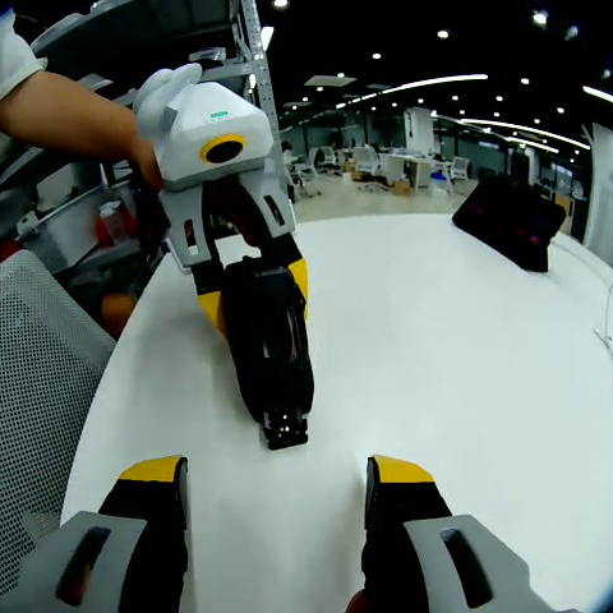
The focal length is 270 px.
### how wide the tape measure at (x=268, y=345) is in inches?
1.8 inches

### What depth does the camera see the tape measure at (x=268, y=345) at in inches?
6.0 inches

